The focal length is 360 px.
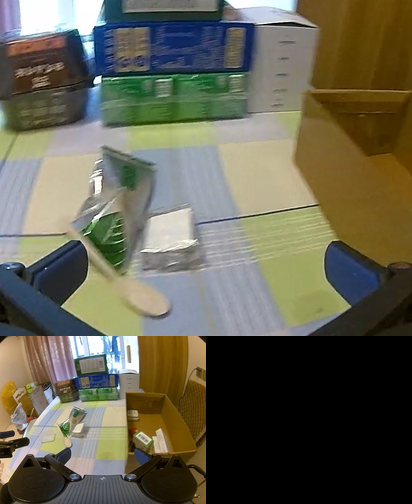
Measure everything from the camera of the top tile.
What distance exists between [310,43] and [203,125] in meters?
0.254

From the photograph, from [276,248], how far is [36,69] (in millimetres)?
457

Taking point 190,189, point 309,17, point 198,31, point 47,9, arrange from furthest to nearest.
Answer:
point 47,9 > point 309,17 > point 198,31 > point 190,189

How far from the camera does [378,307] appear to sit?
0.237 ft

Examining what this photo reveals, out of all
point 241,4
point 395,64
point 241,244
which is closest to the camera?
point 241,244

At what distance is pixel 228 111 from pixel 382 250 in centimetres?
39.5

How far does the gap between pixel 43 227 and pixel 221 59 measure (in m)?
0.390

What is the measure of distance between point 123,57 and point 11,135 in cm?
25.0

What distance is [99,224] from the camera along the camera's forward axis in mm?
394

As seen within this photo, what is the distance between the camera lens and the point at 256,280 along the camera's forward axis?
1.278 feet

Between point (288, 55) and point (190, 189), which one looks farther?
point (288, 55)

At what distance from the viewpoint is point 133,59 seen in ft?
1.869

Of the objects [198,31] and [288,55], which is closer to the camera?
[198,31]

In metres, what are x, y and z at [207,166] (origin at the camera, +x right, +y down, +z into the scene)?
(0.003, -0.002, 0.555)

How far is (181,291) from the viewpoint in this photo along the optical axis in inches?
14.67

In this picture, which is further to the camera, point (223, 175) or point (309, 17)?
point (309, 17)

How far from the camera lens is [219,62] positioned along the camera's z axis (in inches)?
23.77

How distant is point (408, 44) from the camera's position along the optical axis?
90.8 centimetres

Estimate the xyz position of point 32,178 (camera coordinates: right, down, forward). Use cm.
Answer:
(-26.0, 1.7, 50.3)

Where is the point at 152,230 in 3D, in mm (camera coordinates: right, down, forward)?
(-60, 71, 409)

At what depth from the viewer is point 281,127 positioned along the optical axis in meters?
0.659

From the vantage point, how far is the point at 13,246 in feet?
1.303

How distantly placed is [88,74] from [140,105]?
4.21 inches
